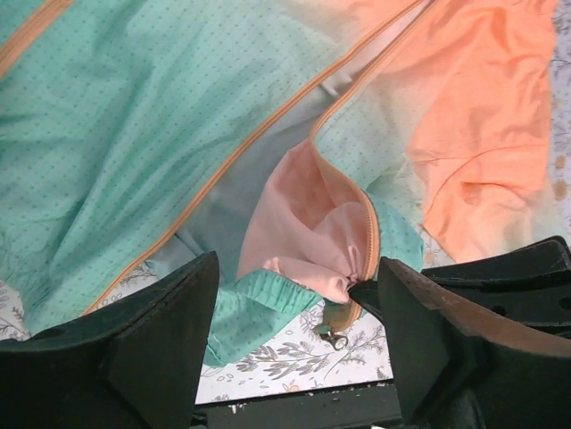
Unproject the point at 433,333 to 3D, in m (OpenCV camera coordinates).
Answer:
(0.034, 0.028, 0.087)

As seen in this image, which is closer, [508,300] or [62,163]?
[508,300]

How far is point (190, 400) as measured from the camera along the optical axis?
11.7cm

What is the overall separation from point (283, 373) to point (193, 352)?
0.279m

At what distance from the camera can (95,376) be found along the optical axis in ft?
0.211

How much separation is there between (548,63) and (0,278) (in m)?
0.610

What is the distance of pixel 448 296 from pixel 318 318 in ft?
0.971

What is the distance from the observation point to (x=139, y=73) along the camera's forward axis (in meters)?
0.285

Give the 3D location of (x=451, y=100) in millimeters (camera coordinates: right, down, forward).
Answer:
(186, -128, 422)

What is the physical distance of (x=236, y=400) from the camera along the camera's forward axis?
0.359 m

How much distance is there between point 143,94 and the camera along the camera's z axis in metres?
0.280

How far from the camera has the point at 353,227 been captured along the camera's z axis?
8.45 inches

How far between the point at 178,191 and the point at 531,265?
0.801 feet

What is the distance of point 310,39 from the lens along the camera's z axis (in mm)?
344

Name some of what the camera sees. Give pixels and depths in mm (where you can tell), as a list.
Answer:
- slider (335,340)
- free zipper (216,177): 322 mm

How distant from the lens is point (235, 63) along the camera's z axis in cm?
31.6

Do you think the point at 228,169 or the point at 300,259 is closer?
the point at 300,259

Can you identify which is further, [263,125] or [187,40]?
[263,125]
